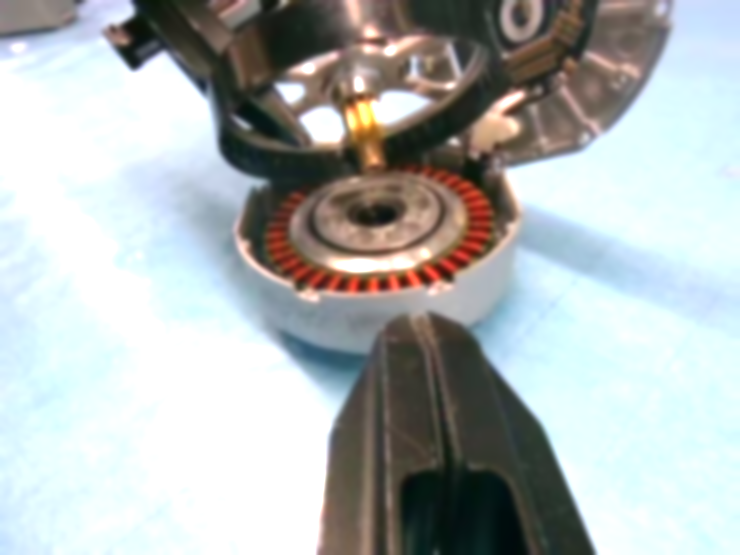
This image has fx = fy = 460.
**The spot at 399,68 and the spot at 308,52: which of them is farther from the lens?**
the spot at 399,68

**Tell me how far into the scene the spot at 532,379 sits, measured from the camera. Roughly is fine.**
about 14 cm

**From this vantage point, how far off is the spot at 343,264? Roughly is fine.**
about 14 cm

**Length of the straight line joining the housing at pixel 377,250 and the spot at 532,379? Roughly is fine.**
about 6 cm

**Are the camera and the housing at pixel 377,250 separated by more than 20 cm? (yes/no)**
no

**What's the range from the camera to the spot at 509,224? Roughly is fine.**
about 14 cm

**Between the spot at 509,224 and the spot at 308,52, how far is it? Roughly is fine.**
about 8 cm

